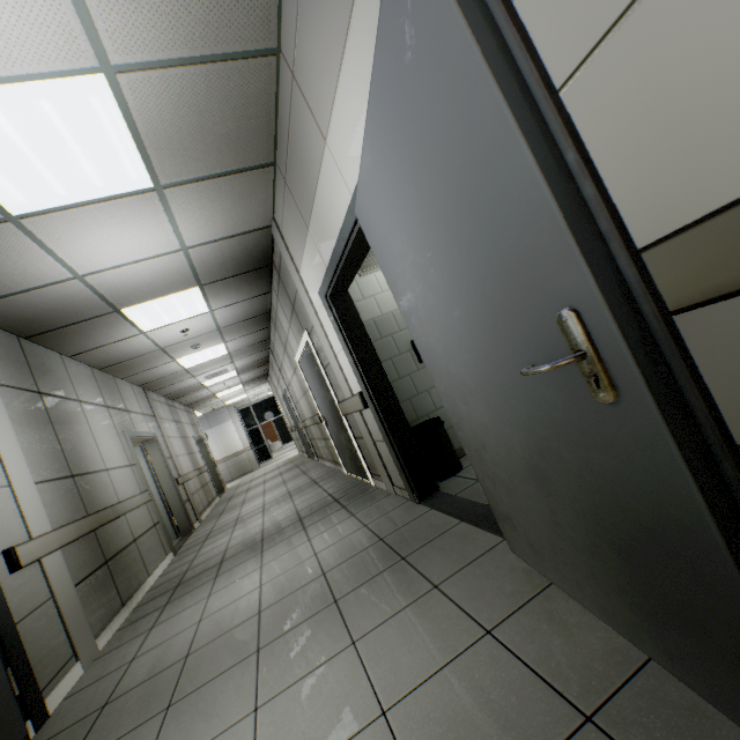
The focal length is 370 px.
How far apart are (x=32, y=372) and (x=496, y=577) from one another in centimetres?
507

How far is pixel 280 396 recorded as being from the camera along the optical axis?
42.8 ft

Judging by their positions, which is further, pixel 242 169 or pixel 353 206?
pixel 242 169

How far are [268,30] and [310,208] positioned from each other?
3.49 feet

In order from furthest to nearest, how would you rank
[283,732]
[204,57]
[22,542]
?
[22,542], [204,57], [283,732]

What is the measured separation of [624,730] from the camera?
0.99 m

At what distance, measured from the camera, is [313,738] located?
1.39 meters

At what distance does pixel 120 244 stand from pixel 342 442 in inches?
144

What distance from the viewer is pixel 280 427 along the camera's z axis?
33.8m

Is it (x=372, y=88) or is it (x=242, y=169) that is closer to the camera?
(x=372, y=88)

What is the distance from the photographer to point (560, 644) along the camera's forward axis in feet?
4.33

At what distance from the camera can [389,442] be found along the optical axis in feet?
11.2

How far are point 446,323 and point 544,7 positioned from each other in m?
0.92

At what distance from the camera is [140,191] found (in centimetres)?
294

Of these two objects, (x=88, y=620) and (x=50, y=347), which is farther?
(x=50, y=347)

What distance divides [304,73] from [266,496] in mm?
7397

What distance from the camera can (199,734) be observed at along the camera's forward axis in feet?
5.52

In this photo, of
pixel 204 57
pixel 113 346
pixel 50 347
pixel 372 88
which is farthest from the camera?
pixel 113 346

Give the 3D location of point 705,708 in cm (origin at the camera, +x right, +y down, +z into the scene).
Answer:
(87, 87, 95)

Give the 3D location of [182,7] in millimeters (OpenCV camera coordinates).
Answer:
(-964, -1860, 1898)

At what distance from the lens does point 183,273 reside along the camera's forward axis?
438 centimetres

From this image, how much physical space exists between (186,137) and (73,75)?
711mm

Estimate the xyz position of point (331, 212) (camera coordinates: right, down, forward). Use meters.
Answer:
(-0.27, -1.12, 2.62)
